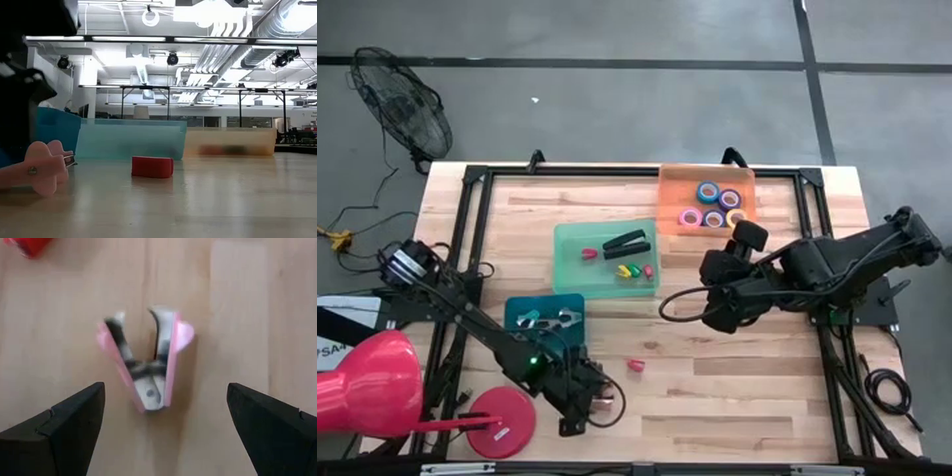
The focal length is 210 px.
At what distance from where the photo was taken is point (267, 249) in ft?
0.529

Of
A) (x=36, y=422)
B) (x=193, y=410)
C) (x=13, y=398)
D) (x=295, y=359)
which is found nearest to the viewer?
(x=36, y=422)

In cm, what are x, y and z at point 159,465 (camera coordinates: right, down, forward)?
(0.0, 6.5, 12.8)

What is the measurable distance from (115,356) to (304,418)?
0.276 feet

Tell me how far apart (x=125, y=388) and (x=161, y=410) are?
0.026 metres

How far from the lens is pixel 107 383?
4.93 inches

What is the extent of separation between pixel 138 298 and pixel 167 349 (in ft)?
0.137

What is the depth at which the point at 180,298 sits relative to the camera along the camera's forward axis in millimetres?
141

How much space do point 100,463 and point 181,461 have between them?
4.8 cm

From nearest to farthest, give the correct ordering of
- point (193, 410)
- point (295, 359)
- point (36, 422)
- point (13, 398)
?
point (36, 422) < point (13, 398) < point (193, 410) < point (295, 359)

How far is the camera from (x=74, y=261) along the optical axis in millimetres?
128

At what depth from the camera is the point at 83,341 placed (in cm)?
12.4

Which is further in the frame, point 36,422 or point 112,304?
point 112,304

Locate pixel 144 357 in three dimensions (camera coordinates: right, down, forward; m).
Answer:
(-0.008, 0.000, 0.132)

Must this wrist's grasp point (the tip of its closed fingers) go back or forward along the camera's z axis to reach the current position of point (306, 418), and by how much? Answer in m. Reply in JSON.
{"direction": "back", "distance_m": 0.038}

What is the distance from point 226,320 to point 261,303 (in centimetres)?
3.1

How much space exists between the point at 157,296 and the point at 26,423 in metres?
0.104

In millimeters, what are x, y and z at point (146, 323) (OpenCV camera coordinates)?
(-8, -21, 134)

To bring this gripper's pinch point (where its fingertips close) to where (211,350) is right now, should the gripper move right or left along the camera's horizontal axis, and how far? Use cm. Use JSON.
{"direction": "right", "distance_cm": 3.1}

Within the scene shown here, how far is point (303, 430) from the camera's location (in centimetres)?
6.4

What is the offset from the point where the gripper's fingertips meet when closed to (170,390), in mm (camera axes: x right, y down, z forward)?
(2, -2, 11)

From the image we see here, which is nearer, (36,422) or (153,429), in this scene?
(36,422)

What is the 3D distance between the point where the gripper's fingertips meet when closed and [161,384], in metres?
0.011

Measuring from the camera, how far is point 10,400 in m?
0.112

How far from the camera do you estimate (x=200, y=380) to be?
5.48 inches

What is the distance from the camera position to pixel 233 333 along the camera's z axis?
148mm

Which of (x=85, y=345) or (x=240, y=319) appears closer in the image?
(x=85, y=345)
